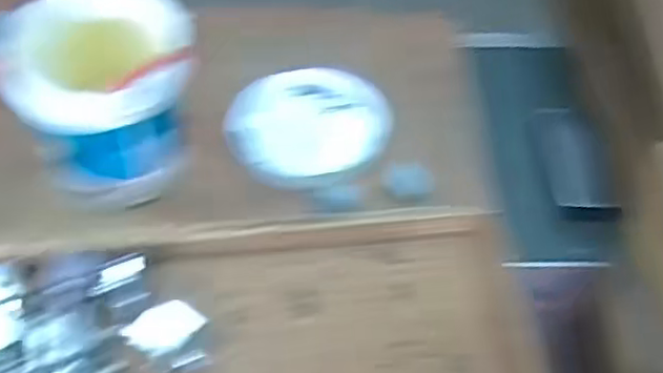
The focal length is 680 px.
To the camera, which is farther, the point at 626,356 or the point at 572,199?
the point at 572,199

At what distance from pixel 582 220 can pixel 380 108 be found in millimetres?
204

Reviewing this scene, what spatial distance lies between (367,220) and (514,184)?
0.173 meters

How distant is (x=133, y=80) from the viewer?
1.589 feet

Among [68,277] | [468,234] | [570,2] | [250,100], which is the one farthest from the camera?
[570,2]

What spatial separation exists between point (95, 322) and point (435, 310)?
24.6cm

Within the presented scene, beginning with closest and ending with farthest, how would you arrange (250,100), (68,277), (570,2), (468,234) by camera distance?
(68,277)
(468,234)
(250,100)
(570,2)

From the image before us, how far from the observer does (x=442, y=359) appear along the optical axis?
0.494 m

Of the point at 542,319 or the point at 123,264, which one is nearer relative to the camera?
the point at 123,264

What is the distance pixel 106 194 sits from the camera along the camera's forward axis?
503 millimetres

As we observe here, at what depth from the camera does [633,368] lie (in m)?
0.481

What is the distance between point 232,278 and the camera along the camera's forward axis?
1.649 feet

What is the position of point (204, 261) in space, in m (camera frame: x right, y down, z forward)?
(-0.095, 0.056, 0.499)

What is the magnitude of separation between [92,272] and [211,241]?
88mm

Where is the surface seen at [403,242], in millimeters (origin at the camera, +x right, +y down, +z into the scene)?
(57, 44, 532)

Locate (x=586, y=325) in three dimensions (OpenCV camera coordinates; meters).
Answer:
(0.205, 0.112, 0.549)

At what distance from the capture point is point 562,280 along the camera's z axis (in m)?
0.567

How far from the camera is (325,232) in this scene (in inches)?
21.03

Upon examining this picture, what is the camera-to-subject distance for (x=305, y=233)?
53.1cm

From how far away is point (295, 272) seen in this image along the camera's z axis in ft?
1.695

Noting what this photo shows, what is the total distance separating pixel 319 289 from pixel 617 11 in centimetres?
39.0

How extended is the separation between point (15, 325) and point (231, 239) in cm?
16.1
